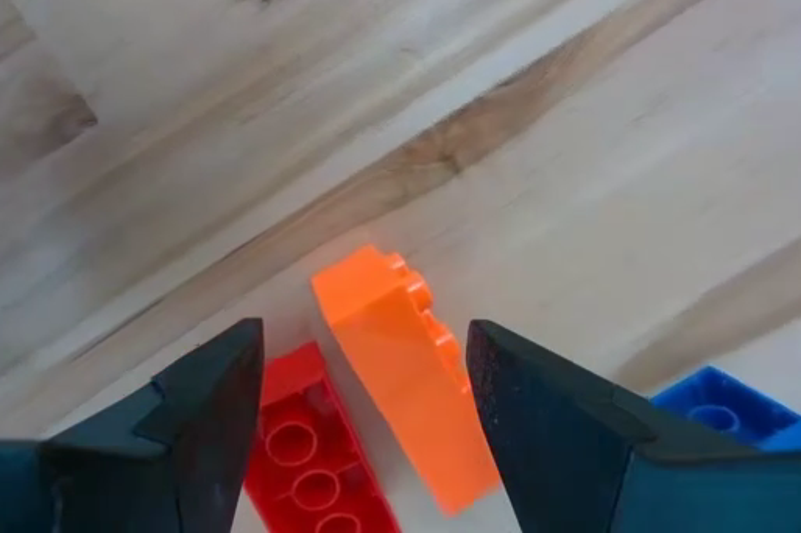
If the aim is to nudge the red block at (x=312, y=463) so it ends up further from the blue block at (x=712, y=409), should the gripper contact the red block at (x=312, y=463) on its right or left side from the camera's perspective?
Right.

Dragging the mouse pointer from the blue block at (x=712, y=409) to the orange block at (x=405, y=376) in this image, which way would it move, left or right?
Left.

